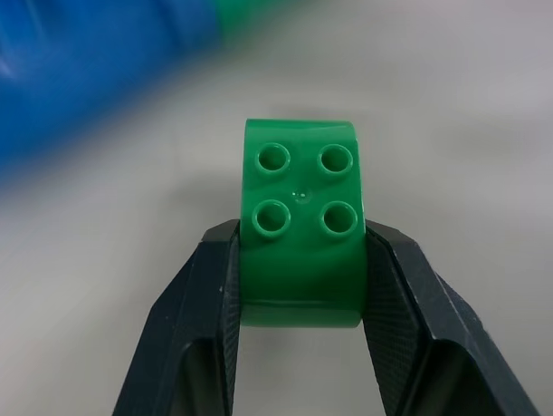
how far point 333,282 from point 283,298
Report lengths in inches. approx. 0.5 in
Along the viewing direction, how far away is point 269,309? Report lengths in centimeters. approx. 8.0 cm
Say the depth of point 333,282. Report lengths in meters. approx. 0.079 m
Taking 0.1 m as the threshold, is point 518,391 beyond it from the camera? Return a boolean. false
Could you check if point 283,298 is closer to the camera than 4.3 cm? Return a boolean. false
